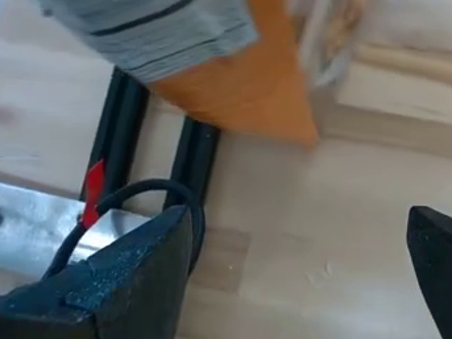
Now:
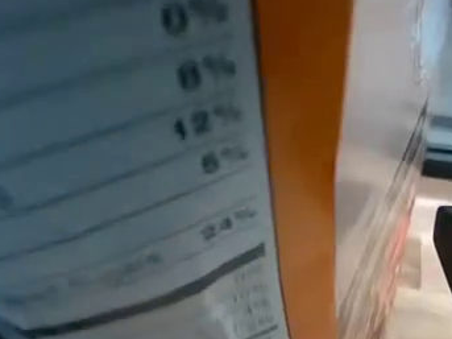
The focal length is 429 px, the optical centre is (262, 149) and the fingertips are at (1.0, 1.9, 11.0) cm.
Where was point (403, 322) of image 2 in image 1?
[392, 13]
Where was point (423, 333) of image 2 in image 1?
[411, 21]
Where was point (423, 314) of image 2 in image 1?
[412, 5]
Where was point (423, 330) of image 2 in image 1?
[411, 19]
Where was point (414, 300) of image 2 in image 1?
out of view
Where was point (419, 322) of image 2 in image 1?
[407, 12]
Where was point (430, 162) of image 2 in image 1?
out of view
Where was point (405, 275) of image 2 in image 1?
out of view
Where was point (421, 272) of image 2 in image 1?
out of view
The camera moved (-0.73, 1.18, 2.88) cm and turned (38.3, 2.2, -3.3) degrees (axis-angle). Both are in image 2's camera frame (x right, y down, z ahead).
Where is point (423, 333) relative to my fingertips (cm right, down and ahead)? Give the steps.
Same point in image 1: (411, 21)
Lens distortion: small
Corrected for the turn = (411, 21) rotated by (-38.3, -2.2, 3.3) degrees = (396, 328)
Disparity in x = 396 - 423 = -27 px
Pixels from centre = 396 - 262 = 134 px
Depth = (focal length * move right - pixels from centre * move ahead) / disparity = (429 * (-0.73) - 134 * 2.88) / (-27) = (-313.17 - 385.92) / (-27) = -699.09 / (-27) = 25.9 cm
Right of the camera = (x - centre x) * depth / focal length = (423 - 262) * 25.9 / 429 = 9.7 cm
Down from the camera = (y - centre y) * depth / focal length = (333 - 149) * 25.9 / 429 = 11.1 cm
From the fingertips = (right, down, depth) - fingertips = (9.7, 11.1, 25.9) - (1.0, 1.9, 11.0) = (8.7, 9.2, 14.9) cm
Between the fingers? no
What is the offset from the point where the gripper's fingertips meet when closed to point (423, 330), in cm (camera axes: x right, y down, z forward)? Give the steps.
Same point in image 1: (411, 19)
Lens distortion: small
Corrected for the turn = (411, 19) rotated by (-38.3, -2.2, 3.3) degrees = (396, 326)
Disparity in x = 396 - 423 = -27 px
Pixels from centre = 396 - 262 = 134 px
Depth = (focal length * move right - pixels from centre * move ahead) / disparity = (429 * (-0.73) - 134 * 2.88) / (-27) = (-313.17 - 385.92) / (-27) = -699.09 / (-27) = 25.9 cm
Right of the camera = (x - centre x) * depth / focal length = (423 - 262) * 25.9 / 429 = 9.7 cm
Down from the camera = (y - centre y) * depth / focal length = (330 - 149) * 25.9 / 429 = 10.9 cm
From the fingertips = (right, down, depth) - fingertips = (9.7, 10.9, 25.9) - (1.0, 1.9, 11.0) = (8.7, 9.0, 14.9) cm
Between the fingers? no
